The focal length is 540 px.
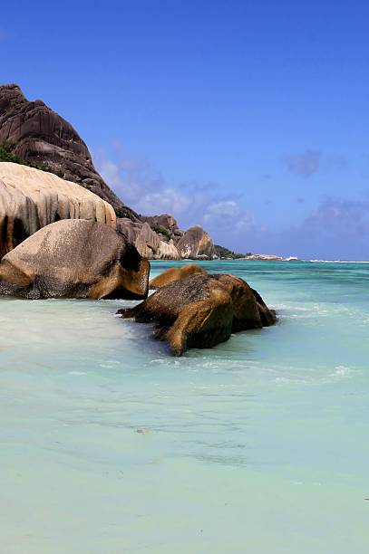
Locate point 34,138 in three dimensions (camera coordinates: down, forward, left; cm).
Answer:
(-1856, 7206, 2008)

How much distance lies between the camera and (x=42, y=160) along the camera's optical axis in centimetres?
7006

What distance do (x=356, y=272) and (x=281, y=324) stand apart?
1307 inches

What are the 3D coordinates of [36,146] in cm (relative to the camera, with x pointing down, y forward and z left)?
(-1730, 7088, 1951)

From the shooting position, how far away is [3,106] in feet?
262

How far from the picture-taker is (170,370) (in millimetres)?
5156

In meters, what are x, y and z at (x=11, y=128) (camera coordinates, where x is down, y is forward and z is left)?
(-20.75, 74.69, 24.10)

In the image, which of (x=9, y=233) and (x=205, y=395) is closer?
(x=205, y=395)

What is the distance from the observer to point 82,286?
11086 millimetres

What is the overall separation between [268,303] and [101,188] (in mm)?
61988

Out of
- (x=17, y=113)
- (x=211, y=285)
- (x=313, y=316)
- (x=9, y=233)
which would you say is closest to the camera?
(x=211, y=285)

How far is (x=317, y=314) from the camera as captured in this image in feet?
34.4

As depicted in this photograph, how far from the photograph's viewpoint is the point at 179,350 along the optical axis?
19.2ft

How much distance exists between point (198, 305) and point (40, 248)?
566 cm

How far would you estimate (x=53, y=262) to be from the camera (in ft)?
36.2

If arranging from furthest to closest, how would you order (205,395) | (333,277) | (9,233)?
1. (333,277)
2. (9,233)
3. (205,395)

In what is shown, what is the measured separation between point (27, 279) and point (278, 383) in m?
7.55

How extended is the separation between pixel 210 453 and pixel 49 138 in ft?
248

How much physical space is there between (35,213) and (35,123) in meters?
64.6

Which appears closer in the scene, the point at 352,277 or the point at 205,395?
the point at 205,395

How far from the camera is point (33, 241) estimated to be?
11.2 m

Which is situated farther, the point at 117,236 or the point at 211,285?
the point at 117,236

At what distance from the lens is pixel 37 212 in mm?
13875
